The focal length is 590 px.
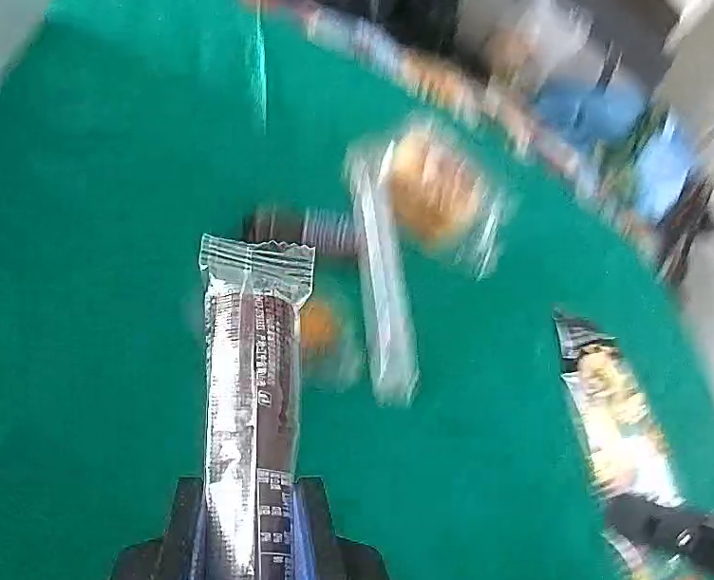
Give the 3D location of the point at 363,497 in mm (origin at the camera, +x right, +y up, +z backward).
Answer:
(5, -93, -252)

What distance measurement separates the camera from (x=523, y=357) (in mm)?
421

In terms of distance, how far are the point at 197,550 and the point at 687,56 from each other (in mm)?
2704

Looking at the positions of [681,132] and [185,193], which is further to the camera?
[681,132]

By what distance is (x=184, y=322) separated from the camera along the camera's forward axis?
0.832 feet

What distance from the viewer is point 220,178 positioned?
338mm

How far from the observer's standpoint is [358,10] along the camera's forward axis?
97.1cm

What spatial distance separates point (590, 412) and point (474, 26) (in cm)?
114.8

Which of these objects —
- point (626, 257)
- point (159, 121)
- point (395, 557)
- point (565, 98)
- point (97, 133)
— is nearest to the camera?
point (395, 557)

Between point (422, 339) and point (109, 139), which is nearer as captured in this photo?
point (109, 139)

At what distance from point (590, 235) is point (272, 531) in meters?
0.721

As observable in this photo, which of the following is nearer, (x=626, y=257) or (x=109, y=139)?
(x=109, y=139)

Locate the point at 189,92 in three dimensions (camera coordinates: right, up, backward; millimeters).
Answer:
(-112, 140, -380)

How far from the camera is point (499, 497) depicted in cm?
30.9

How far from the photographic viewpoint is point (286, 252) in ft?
0.513

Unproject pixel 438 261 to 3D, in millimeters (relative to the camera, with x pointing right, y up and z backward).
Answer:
(60, 21, -427)

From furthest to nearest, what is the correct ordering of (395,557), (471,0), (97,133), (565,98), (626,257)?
(565,98) > (471,0) > (626,257) > (97,133) > (395,557)

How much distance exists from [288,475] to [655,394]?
561 mm

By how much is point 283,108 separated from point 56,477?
0.340 m

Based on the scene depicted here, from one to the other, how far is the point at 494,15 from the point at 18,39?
4.230ft

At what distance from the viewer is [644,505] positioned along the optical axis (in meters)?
0.229

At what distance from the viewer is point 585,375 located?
1.527 ft

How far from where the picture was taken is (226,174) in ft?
1.127
